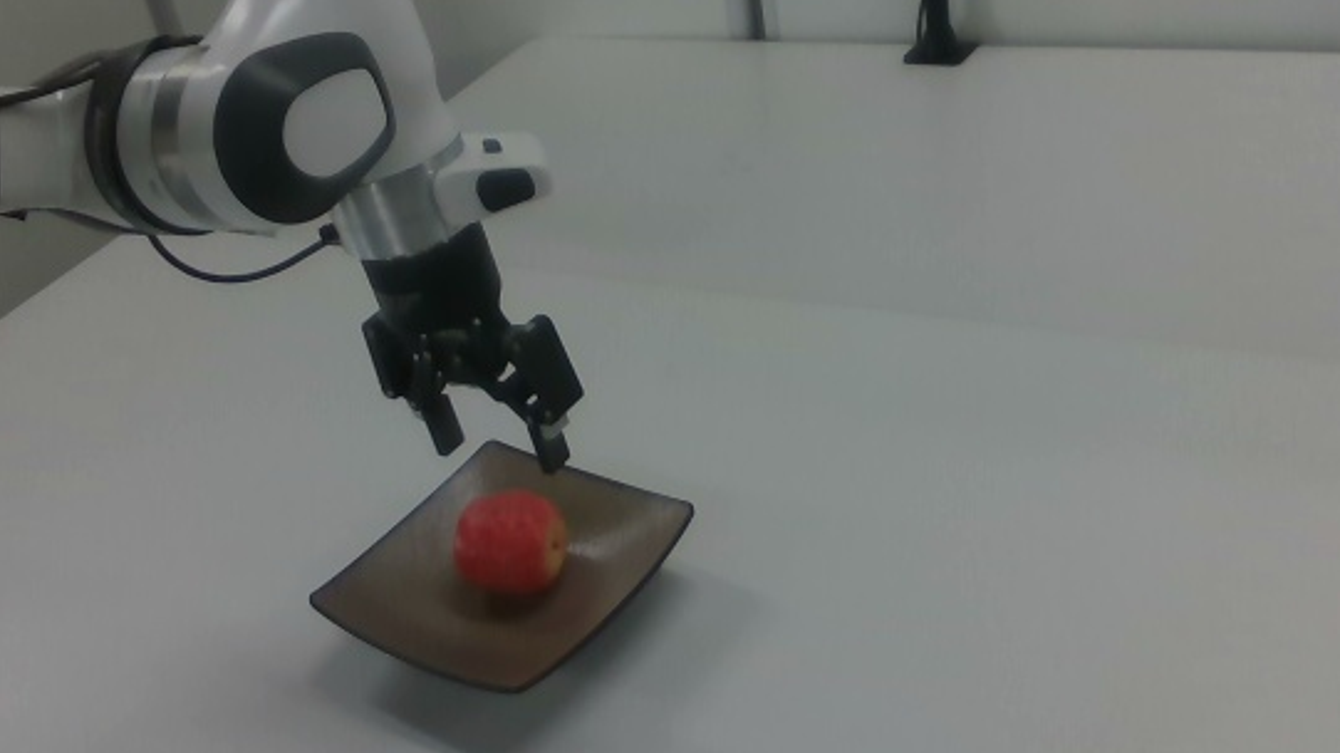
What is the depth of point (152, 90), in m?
0.752
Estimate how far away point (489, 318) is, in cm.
88.9
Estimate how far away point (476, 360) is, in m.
0.904
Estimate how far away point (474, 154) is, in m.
0.850
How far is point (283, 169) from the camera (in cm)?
73.6
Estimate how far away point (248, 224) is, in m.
0.761
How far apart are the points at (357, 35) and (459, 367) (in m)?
0.215
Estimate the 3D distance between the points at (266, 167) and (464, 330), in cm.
19.8
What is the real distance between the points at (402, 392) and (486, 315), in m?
0.120
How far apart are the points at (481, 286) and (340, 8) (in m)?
0.184
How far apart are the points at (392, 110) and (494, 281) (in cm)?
13.0
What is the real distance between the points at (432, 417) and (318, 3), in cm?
30.1
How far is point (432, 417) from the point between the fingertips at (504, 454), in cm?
5.3
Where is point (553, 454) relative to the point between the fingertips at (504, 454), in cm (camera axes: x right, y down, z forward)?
3.4, -0.3, -4.3
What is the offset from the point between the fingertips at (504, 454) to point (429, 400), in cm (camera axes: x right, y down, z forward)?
-4.8, -3.5, 0.6
